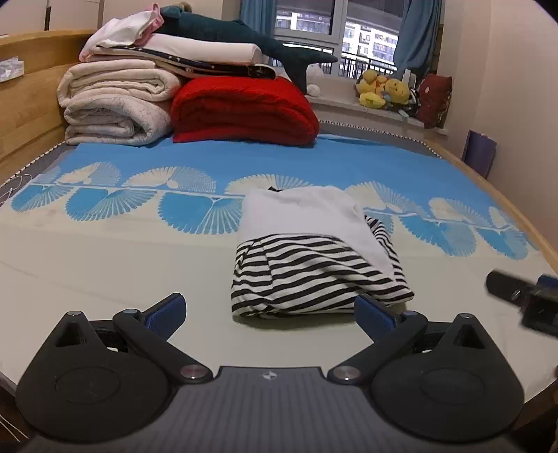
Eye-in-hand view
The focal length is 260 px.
**Question:** What is the depth value of the spot at 468,112 in centimetres? Digits only.
**Answer:** 117.2

**Question:** From the viewpoint of this shot, is the spot at 439,289 under 30 centimeters away?
**Answer:** No.

**Question:** What is the distance between the spot at 468,112 and the spot at 125,198, measured point to point in centimetres? Digits only.
**Answer:** 186.8

**Question:** distance camera the spot at 361,130
[centimetres] Digits only.
**Answer:** 132.6

**Question:** The spot at 272,165 is how far from the camera in centimetres? Digits only.
**Answer:** 80.4

**Question:** what is distance of the spot at 81,330 to the camera
[centimetres] Digits only.
**Answer:** 6.7

**Question:** I need to know which of the spot at 374,138 and the spot at 125,198 is farther from the camera.
**Answer:** spot at 374,138

